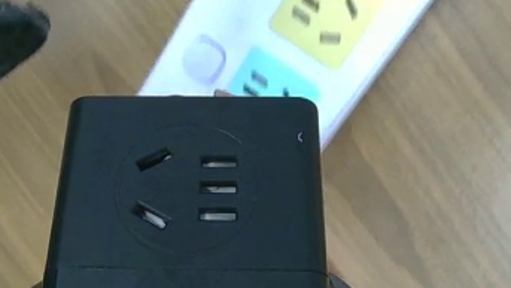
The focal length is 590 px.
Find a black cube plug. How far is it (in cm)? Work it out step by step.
Location: (186, 279)
Opposite edges: (51, 243), (324, 243)
Size in the image = 324 - 51 = 273 px
Actual size ≈ 5.7 cm
Depth = focal length × actual size / size in the image = 590 × 5.7 / 273 = 12.3 cm
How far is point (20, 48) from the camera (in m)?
0.136
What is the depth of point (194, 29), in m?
0.240
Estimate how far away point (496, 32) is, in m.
0.232
